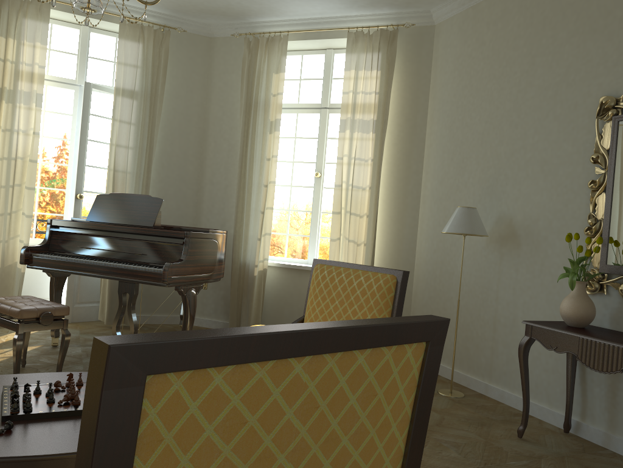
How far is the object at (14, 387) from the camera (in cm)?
203.9
